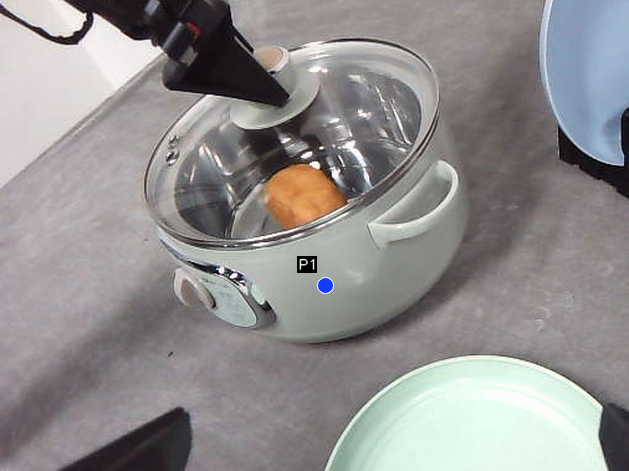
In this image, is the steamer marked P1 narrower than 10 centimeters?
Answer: No.
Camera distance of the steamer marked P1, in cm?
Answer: Close to 39.3 centimeters.
